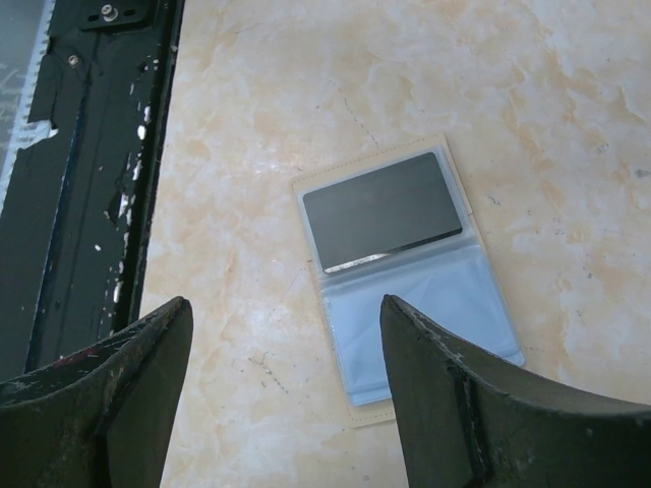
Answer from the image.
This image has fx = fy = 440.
Is less or more of the light blue card seen at (458, 296) found on the photo's right half than on its left half? more
Ranking the objects by how close they appear to the image's bottom edge, closest first, does the dark grey card seen at (381, 210) rank above the light blue card seen at (458, 296)? no
